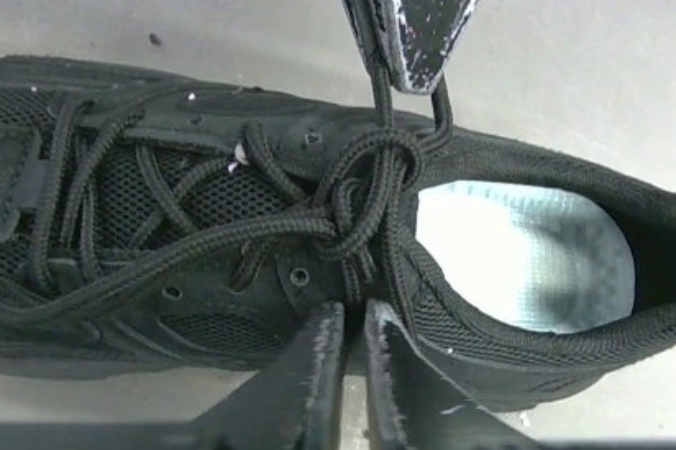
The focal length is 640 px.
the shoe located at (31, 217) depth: 15.4 cm
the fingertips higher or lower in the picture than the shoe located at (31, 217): lower
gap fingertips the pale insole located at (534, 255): 9.5 cm
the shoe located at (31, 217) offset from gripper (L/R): left: 7.7 cm
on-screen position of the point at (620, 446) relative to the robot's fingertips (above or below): below
